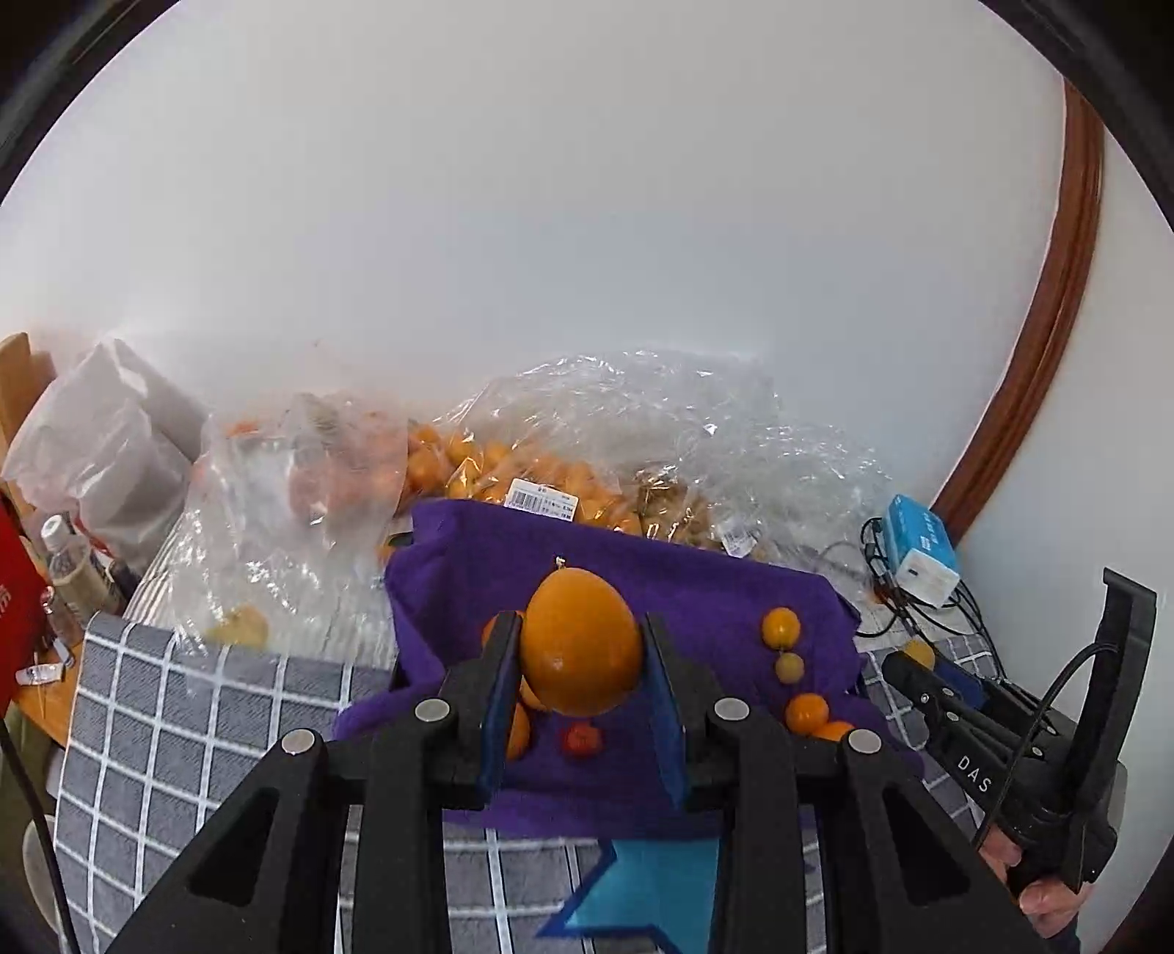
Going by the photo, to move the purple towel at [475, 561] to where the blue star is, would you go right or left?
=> Right
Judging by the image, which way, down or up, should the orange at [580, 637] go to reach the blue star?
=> Down
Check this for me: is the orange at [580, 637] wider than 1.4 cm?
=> Yes
